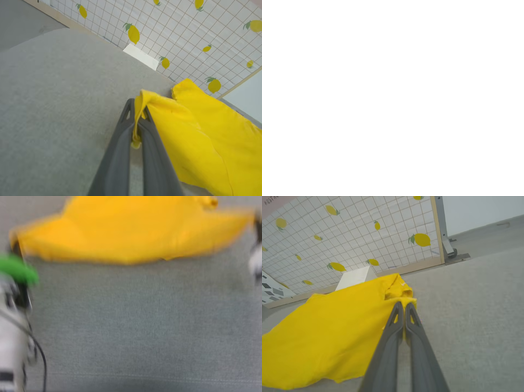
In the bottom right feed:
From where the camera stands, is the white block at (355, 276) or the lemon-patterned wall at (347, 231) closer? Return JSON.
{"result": "lemon-patterned wall"}
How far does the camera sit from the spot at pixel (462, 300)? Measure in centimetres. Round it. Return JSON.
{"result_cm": 23}
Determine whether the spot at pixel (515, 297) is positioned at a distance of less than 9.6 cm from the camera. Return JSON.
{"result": false}
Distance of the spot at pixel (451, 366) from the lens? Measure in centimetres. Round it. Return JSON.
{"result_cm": 18}
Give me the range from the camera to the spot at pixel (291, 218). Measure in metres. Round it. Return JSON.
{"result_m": 0.71}
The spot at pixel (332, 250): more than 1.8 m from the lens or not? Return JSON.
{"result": false}
